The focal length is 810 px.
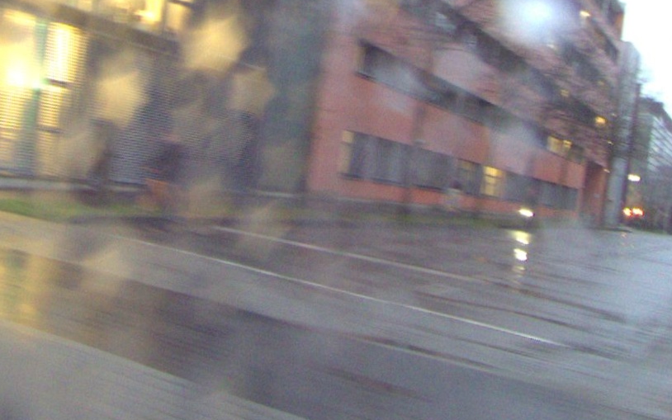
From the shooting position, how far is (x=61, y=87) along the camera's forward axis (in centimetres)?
1857

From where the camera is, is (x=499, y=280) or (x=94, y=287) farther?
(x=499, y=280)

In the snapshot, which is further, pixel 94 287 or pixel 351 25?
pixel 351 25

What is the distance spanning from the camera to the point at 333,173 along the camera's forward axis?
32.1 metres

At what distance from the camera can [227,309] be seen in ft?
26.5

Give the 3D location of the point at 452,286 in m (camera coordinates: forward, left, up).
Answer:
(12.77, -1.72, -1.10)

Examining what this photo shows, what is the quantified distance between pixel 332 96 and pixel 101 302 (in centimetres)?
2429

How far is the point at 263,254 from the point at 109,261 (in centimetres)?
347

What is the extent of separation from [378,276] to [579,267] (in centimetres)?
953

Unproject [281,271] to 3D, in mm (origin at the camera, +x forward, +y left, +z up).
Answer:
(11272, 783, -805)

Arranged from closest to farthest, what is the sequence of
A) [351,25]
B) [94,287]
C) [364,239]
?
[94,287] < [364,239] < [351,25]

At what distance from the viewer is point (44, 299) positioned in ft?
23.4

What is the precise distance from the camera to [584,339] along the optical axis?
9972mm

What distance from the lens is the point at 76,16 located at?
1868 cm

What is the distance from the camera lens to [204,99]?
78.8 feet

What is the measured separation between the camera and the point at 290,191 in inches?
1157

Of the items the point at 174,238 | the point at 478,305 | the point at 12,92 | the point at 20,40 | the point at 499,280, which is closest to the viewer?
the point at 478,305

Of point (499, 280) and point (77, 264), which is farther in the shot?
point (499, 280)

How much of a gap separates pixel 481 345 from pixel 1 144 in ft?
41.3

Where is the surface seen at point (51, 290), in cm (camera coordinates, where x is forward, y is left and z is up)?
(760, 274, -75)

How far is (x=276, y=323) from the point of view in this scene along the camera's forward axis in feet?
26.0

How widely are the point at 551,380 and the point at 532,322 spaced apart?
325 centimetres

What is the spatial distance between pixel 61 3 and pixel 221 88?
23.5 feet
